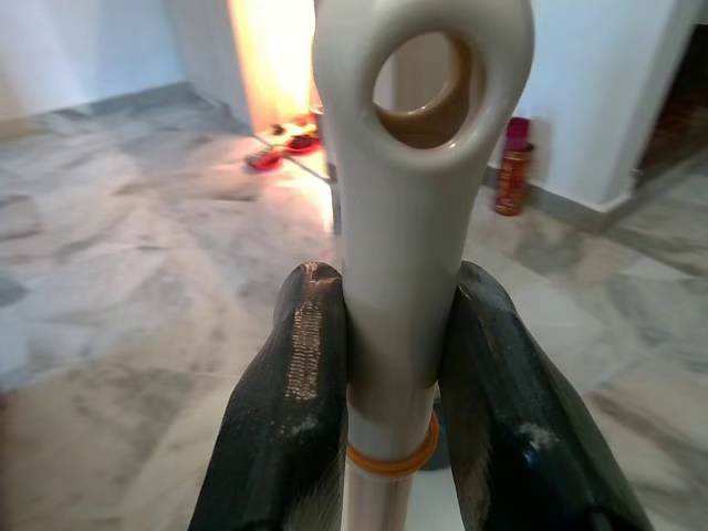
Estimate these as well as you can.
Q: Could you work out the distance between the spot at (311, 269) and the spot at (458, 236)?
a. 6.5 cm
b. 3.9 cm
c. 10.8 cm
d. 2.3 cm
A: b
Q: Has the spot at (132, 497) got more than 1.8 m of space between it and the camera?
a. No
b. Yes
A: a
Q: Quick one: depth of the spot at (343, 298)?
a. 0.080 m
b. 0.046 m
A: a
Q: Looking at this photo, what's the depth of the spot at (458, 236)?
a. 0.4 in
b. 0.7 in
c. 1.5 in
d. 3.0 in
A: d
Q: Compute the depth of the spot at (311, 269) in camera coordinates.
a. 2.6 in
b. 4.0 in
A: b
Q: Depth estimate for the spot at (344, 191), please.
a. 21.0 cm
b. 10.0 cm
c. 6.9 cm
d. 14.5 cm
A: c
